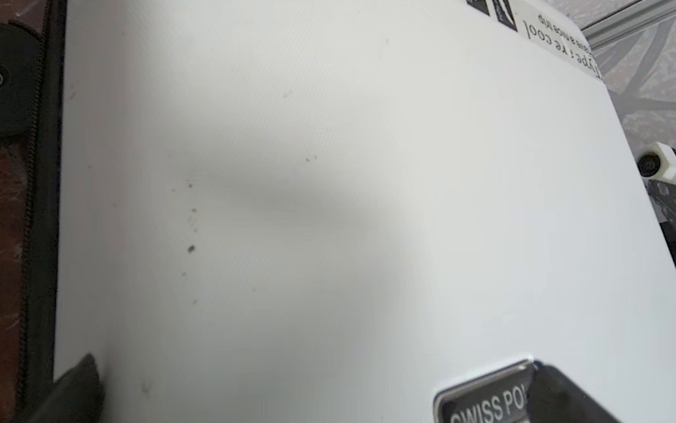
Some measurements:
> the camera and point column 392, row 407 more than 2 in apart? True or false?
true
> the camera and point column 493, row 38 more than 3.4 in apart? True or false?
true
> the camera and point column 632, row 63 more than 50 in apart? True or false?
false
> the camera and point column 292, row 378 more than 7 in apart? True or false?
false
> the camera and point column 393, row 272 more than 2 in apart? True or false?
true
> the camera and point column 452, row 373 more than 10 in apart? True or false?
false
